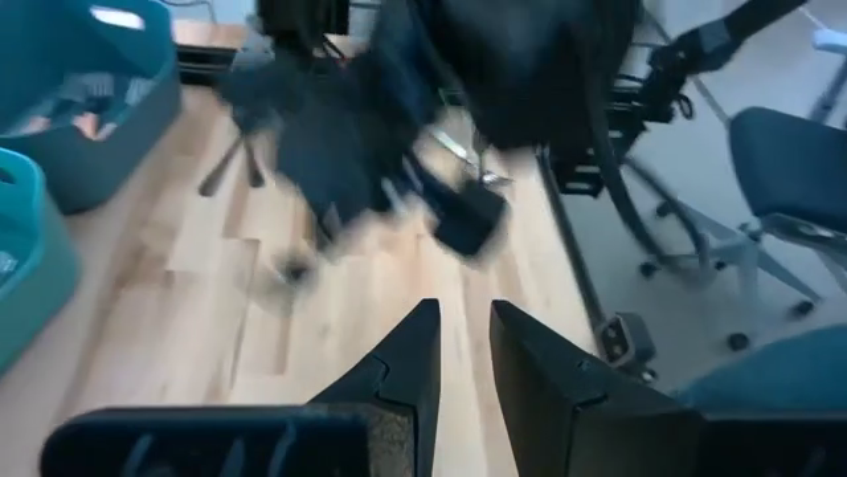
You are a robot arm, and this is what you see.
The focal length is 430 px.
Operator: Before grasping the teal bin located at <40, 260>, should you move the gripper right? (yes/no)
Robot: No
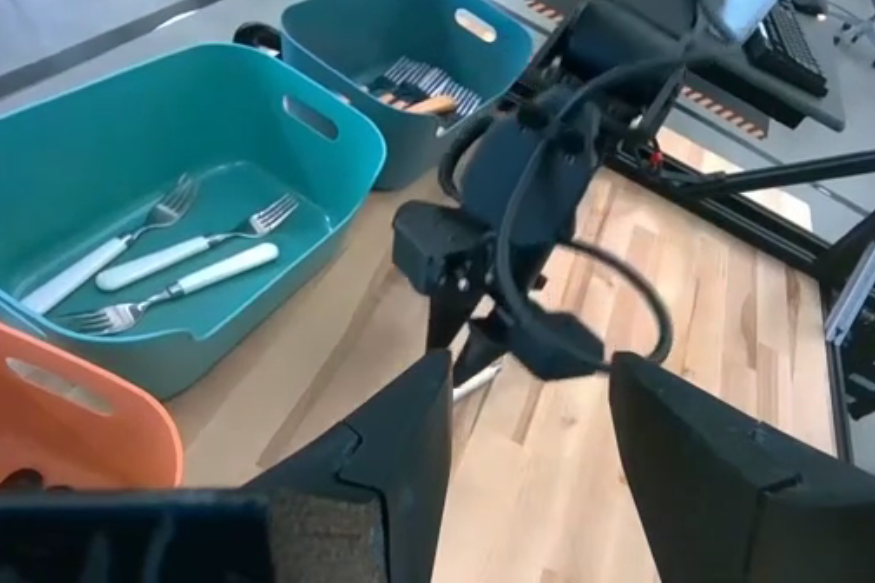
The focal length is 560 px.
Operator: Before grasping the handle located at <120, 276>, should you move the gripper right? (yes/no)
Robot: No
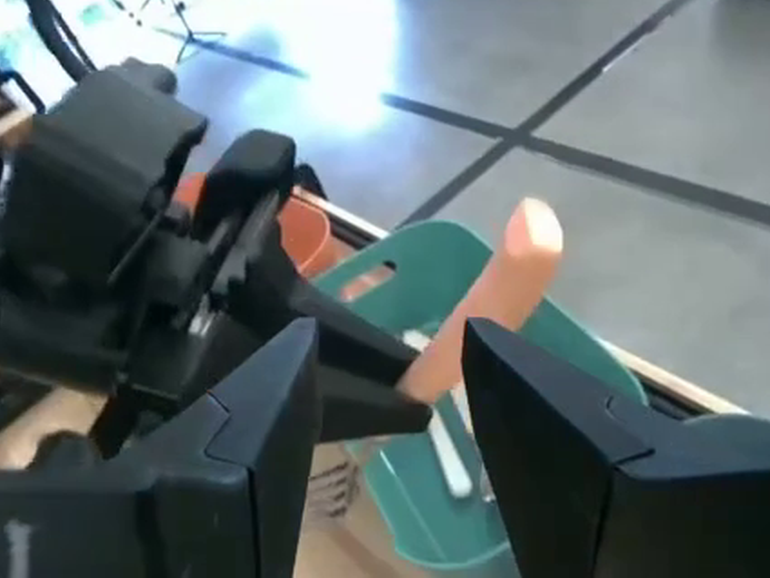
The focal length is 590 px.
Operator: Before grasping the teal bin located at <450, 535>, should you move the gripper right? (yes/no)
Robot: Yes
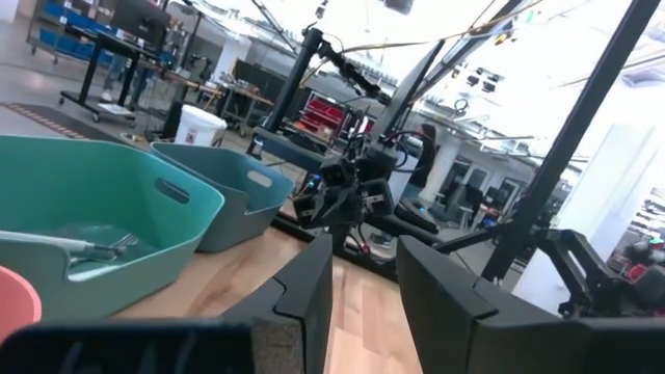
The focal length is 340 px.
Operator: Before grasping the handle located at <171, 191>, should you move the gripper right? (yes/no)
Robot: No
